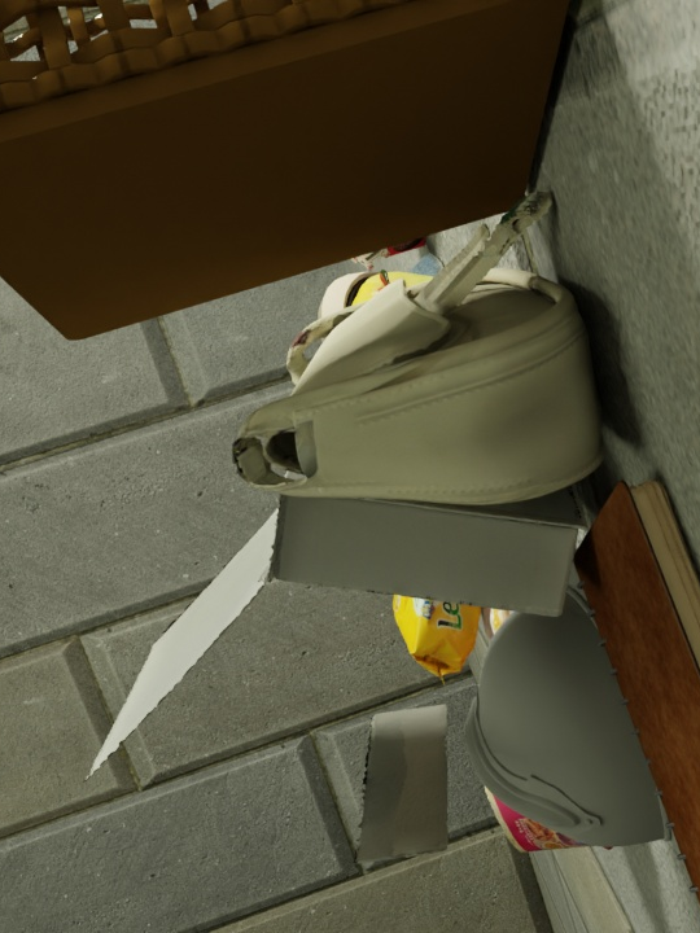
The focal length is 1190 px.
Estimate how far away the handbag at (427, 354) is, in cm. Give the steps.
Endpoints: (232, 445), (601, 445)
True size ≈ 19.8 cm
Size in the image = 601 − 232 = 369 px
Distance = focal length × true size / size in the image = 1190 × 19.8 / 369 = 63.9 cm
